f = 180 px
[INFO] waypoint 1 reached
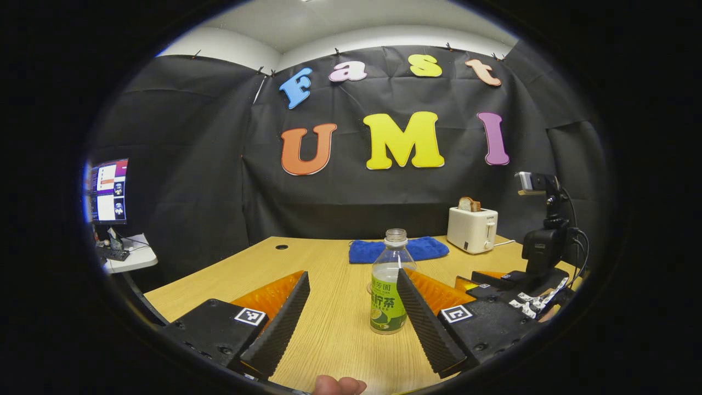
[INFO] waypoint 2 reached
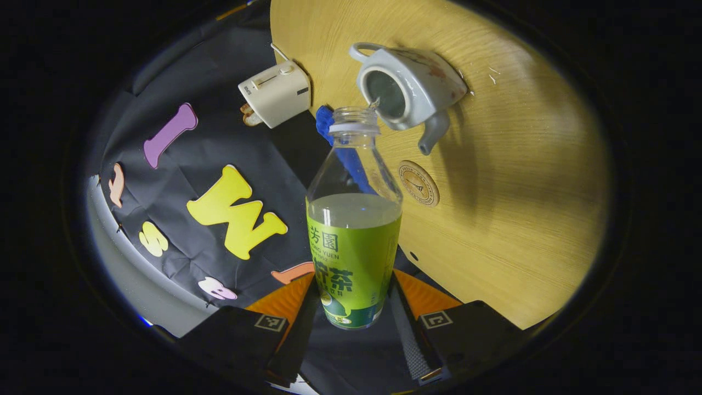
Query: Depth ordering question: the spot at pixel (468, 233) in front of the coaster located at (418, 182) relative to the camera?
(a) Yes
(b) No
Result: a
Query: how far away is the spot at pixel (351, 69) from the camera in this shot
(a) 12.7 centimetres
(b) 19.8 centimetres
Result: b
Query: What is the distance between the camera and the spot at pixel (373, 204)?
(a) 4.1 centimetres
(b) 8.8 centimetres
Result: b
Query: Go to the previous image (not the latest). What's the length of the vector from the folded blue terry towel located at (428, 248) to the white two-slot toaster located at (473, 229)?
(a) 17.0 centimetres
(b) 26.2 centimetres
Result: a
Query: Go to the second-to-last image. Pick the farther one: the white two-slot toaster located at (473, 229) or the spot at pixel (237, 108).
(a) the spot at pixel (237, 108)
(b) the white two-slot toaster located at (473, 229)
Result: a
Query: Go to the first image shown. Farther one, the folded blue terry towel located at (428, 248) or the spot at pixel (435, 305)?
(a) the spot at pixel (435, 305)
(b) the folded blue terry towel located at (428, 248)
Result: b
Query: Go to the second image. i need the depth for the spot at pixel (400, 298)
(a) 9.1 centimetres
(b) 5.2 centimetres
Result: a
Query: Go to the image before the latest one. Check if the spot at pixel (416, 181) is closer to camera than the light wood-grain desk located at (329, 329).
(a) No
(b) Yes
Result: a
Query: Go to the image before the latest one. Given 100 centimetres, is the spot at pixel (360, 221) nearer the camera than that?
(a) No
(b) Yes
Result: b
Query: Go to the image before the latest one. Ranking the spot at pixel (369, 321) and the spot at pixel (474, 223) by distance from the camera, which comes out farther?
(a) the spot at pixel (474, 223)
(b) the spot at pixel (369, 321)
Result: a
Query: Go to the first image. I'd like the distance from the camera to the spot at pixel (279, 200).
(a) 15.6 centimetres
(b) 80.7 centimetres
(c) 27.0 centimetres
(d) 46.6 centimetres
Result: b
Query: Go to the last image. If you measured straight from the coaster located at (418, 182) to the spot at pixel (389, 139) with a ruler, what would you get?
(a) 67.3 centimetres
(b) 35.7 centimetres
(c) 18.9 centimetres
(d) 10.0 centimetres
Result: d
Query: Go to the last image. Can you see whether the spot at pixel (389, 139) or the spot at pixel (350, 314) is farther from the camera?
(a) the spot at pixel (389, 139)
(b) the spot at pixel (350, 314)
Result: a
